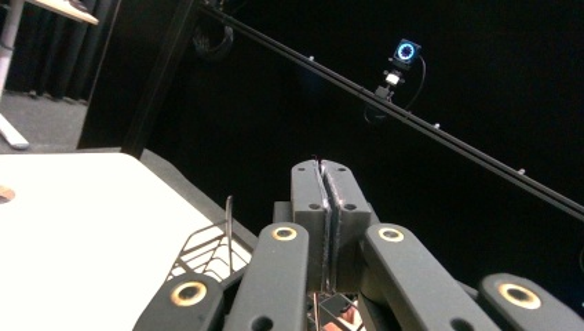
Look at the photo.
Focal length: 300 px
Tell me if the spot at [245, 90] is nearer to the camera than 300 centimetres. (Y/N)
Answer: Y
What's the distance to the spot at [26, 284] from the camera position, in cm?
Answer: 28.7 centimetres
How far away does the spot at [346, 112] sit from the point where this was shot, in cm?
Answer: 123.7 centimetres
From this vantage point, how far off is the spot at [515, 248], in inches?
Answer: 40.8 inches
